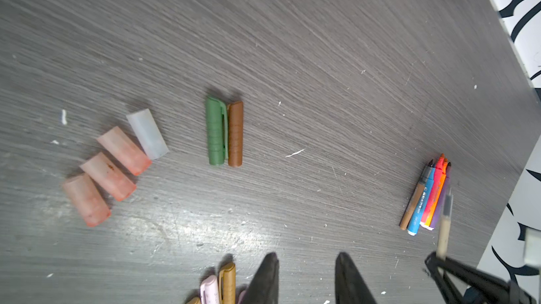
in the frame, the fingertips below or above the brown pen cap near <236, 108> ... below
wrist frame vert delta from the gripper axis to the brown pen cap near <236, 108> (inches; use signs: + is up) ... 1
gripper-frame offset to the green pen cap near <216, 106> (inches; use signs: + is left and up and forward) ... 3, 1, 5
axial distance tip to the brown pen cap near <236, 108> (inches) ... 5
